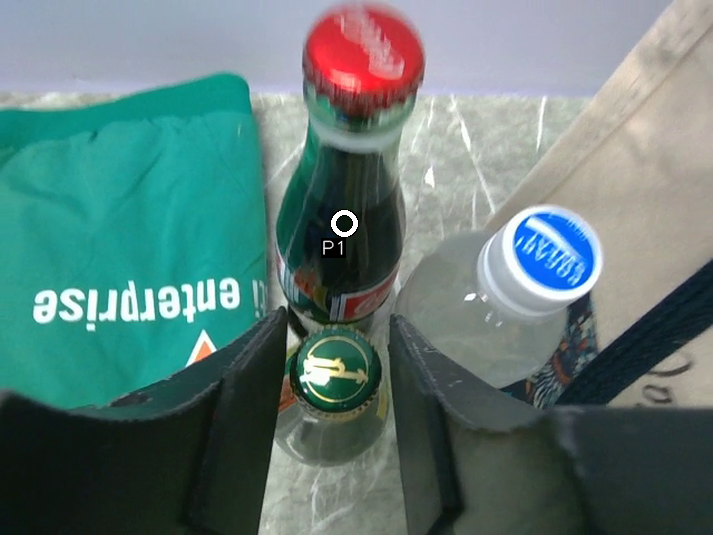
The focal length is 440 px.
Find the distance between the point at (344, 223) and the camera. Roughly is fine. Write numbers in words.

Six inches.

